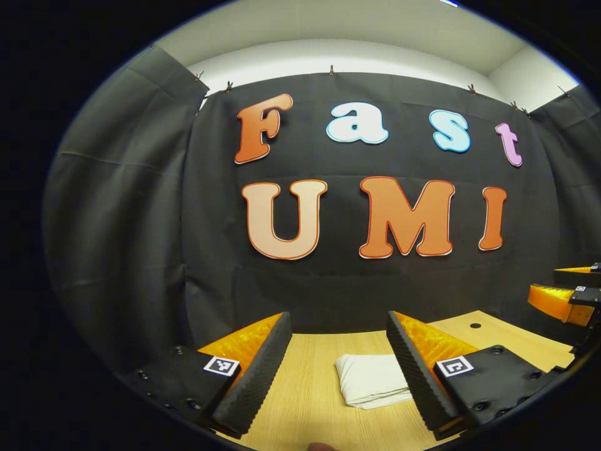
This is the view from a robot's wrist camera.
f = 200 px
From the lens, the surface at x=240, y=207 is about 78.3 centimeters away.
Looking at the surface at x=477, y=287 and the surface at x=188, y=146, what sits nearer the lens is the surface at x=477, y=287.
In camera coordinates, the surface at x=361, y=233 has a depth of 68.2 centimeters.
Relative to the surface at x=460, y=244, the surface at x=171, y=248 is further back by 11.0 centimeters.
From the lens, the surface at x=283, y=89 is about 71.8 centimeters away.
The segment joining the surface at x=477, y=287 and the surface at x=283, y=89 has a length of 134.6 centimeters.
